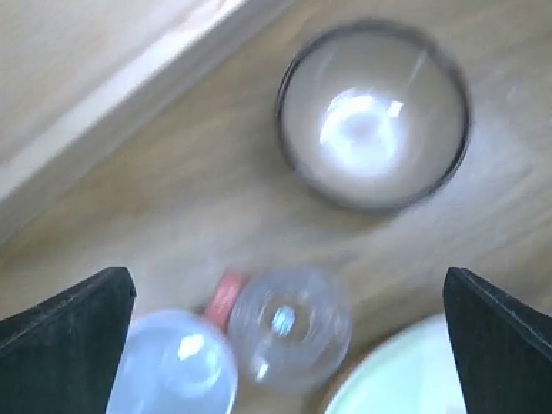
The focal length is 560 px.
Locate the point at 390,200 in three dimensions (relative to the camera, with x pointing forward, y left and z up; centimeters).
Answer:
(36.3, -7.5, 0.4)

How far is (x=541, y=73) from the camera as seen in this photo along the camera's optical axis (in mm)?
380

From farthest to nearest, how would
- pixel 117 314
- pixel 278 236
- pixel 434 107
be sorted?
pixel 278 236, pixel 434 107, pixel 117 314

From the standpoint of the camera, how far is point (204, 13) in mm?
334

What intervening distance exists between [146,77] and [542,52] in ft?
0.89

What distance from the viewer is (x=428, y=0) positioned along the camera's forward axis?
38.8 centimetres

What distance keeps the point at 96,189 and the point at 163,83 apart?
85 millimetres

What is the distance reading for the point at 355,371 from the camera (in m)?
0.31

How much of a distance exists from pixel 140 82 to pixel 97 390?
0.767 feet

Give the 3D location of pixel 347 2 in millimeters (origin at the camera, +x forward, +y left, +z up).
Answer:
(389, -50, 143)

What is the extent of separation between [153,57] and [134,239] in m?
0.12

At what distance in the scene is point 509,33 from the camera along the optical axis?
384 mm

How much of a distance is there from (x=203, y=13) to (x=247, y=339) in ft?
0.62

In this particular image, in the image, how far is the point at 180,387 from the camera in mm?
305

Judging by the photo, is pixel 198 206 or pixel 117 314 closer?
pixel 117 314

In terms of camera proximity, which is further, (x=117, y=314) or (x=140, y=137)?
(x=140, y=137)

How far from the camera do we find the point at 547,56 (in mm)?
382

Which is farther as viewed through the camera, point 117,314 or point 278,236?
point 278,236

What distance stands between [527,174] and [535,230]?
0.04 meters

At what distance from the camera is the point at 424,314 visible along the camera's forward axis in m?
0.36

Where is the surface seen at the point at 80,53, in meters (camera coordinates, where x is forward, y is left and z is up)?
(0.382, 0.130, 0.103)

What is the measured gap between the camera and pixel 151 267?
36.9 cm

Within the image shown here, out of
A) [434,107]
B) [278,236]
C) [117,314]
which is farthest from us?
[278,236]
